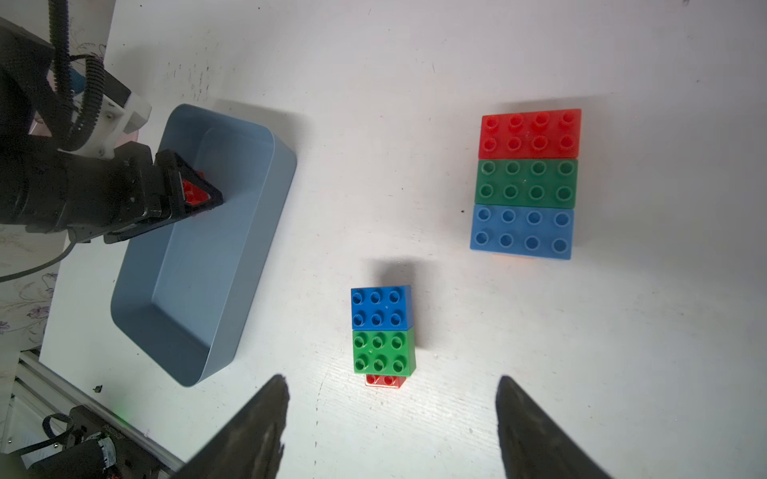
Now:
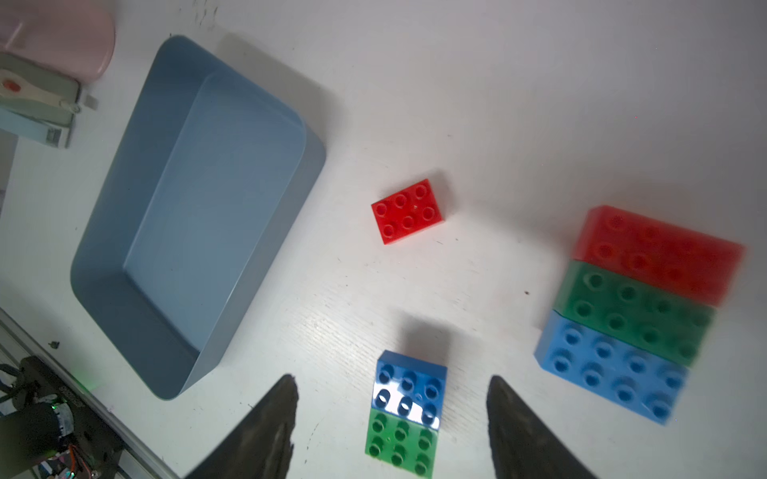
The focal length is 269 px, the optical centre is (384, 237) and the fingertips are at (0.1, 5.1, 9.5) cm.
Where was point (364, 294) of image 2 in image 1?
[341, 256]
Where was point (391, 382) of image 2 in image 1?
[363, 301]
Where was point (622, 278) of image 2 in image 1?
[506, 159]
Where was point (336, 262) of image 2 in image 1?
[316, 238]
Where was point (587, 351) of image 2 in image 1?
[496, 220]
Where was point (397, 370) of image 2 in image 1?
[367, 291]
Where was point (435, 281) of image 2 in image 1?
[393, 226]
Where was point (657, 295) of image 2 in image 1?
[532, 162]
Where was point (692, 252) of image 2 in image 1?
[546, 125]
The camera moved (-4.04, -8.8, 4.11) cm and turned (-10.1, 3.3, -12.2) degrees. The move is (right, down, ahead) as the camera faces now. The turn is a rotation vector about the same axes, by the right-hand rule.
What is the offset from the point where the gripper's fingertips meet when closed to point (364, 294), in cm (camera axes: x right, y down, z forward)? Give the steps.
Match in image 1: (341, 256)
Lens distortion: small
With the camera's turn undone = (341, 256) rotated by (10.1, -3.3, 12.2) degrees = (327, 197)
Shift in y = 197 - 294 = -97 px
Pixels from centre = 197 - 237 = -40 px
Depth = (focal length * move down - pixels from centre * move ahead) / shift = (269 * (-8.8) - (-40) * 4.11) / (-97) = (-2367.2 - (-164.4)) / (-97) = -2202.8 / (-97) = 22.7 cm
Right of the camera: about -1.7 cm
Down from the camera: about 4.5 cm
Offset = (right, down, depth) - fingertips = (-1.7, 4.5, 22.7) - (0.1, 5.1, 9.5) = (-1.8, -0.6, 13.2) cm
Would the fingertips close on that exact spot? no
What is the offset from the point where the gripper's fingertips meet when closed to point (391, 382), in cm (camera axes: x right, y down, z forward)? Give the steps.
Match in image 1: (363, 301)
Lens distortion: small
With the camera's turn undone = (363, 301) rotated by (10.1, -3.3, 12.2) degrees = (340, 246)
Shift in y = 246 - 382 = -136 px
Pixels from centre = 246 - 237 = 9 px
Depth = (focal length * move down - pixels from centre * move ahead) / shift = (269 * (-8.8) - 9 * 4.11) / (-136) = (-2367.2 - 36.99) / (-136) = -2404.19 / (-136) = 17.7 cm
Right of the camera: about 0.4 cm
Down from the camera: about 8.9 cm
Offset = (right, down, depth) - fingertips = (0.4, 8.9, 17.7) - (0.1, 5.1, 9.5) = (0.3, 3.8, 8.2) cm
Would the fingertips close on that exact spot? no
